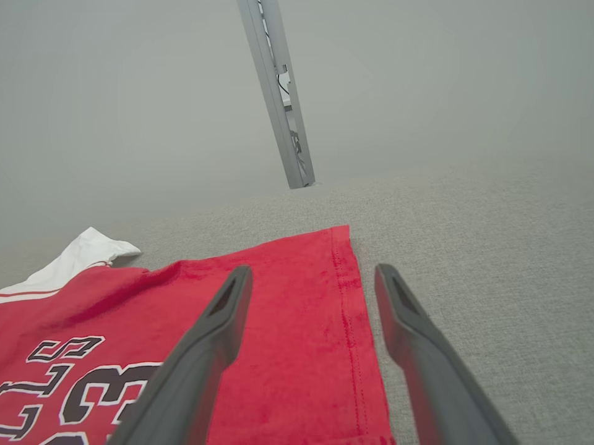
Which is more close to camera, the spot at x=502, y=25 or the spot at x=93, y=278? -> The spot at x=93, y=278.
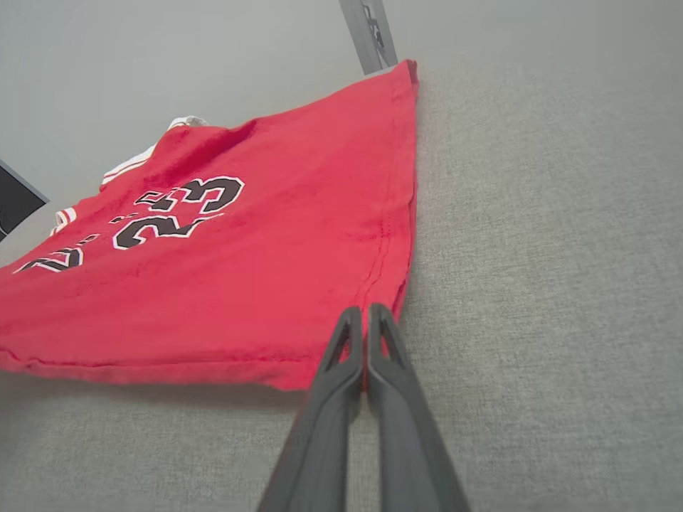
Which is more close to camera, the spot at x=158, y=63 or the spot at x=654, y=330? -> The spot at x=654, y=330.
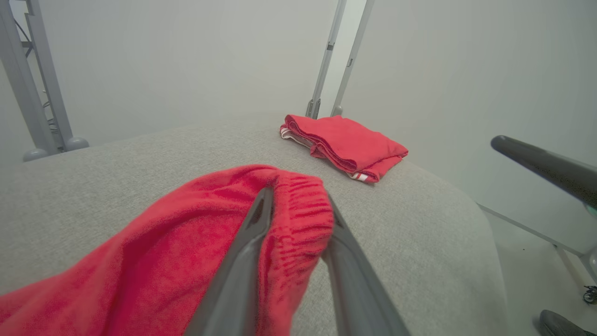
Which is more close to camera, the spot at x=406, y=109 or the spot at x=156, y=13? -> The spot at x=156, y=13.
